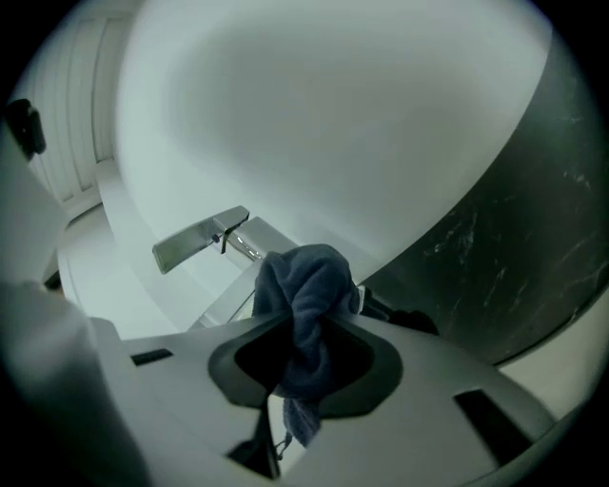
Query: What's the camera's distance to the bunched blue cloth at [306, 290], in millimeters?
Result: 99 millimetres
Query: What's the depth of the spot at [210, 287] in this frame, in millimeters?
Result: 502 millimetres
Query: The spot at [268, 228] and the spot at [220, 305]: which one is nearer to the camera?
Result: the spot at [220, 305]
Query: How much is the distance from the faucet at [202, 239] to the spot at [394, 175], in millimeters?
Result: 189 millimetres
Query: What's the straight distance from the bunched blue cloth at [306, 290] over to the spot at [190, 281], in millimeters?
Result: 688 millimetres
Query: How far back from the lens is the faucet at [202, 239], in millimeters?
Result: 119 millimetres
